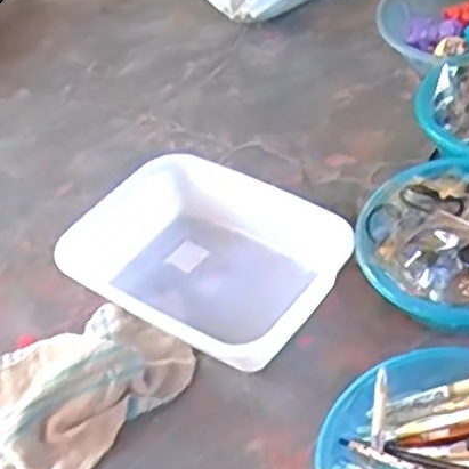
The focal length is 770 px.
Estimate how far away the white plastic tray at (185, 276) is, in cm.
85.0
